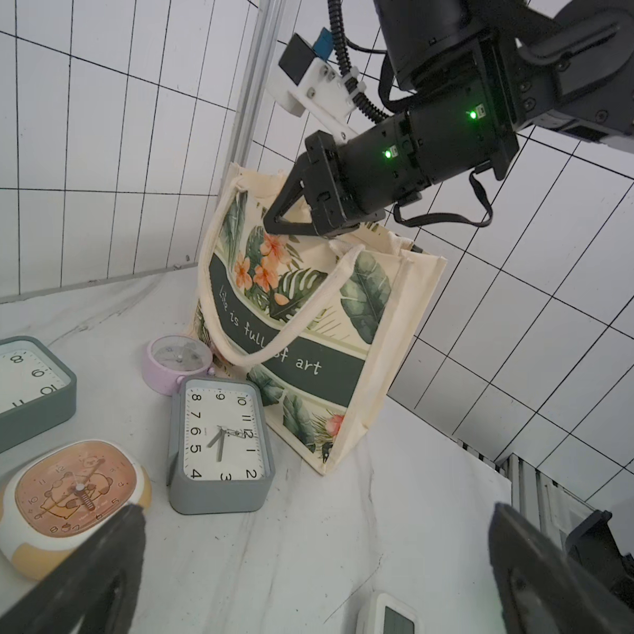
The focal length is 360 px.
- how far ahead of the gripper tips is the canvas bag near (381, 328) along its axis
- Roughly 26 cm.
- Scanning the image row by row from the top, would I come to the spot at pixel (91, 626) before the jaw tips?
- No.
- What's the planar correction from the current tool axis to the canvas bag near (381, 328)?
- 7 cm right / 8 cm down.
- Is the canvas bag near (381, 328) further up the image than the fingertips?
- Yes.
